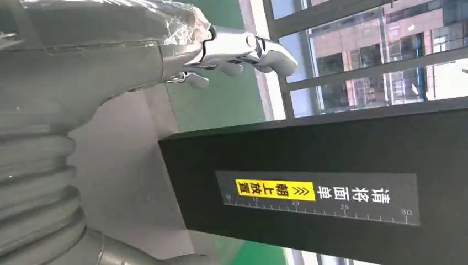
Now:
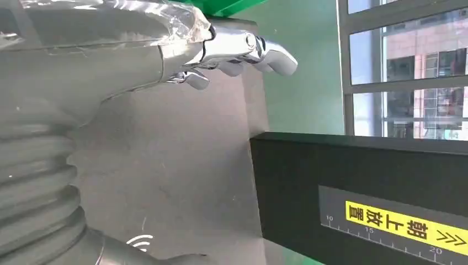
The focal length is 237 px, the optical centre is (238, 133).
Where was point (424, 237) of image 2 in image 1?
[287, 194]
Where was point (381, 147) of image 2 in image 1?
[248, 130]
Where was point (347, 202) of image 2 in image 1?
[237, 180]
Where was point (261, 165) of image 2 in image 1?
[172, 163]
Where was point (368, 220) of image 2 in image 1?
[253, 191]
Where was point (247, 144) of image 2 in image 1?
[156, 146]
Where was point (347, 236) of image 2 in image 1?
[242, 208]
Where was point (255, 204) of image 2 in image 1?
[173, 200]
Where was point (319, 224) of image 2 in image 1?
[223, 204]
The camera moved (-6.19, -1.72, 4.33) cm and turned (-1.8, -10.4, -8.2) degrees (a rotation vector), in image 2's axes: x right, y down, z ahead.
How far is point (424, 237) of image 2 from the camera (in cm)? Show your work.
Match in image 1: (287, 194)
Lens distortion: small
Corrected for the turn = (287, 194) rotated by (1.8, 10.4, 8.2) degrees = (324, 199)
Shift in x = 324 - 424 = -100 px
Pixels from centre = 324 - 238 = 86 px
Depth = (focal length * move right - pixels from centre * move ahead) / shift = (237 * (-6.19) - 86 * 4.33) / (-100) = (-1467.03 - 372.38) / (-100) = -1839.41 / (-100) = 18.4 cm
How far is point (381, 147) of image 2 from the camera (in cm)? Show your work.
Match in image 1: (248, 130)
Lens distortion: small
Corrected for the turn = (248, 130) rotated by (1.8, 10.4, 8.2) degrees = (293, 127)
Shift in x = 293 - 381 = -88 px
Pixels from centre = 293 - 238 = 55 px
Depth = (focal length * move right - pixels from centre * move ahead) / shift = (237 * (-6.19) - 55 * 4.33) / (-88) = (-1467.03 - 238.15) / (-88) = -1705.18 / (-88) = 19.4 cm
